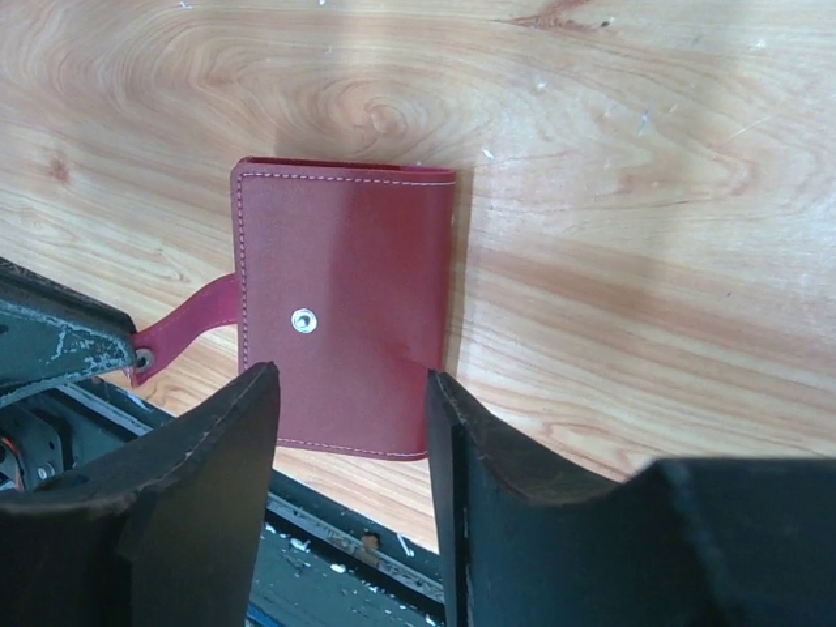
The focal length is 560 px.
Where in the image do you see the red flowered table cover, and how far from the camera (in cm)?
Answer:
I can't spot any red flowered table cover.
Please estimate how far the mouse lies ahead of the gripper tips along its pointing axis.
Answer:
I can't find the mouse in this picture.
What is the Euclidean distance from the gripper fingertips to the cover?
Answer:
About 4.9 cm
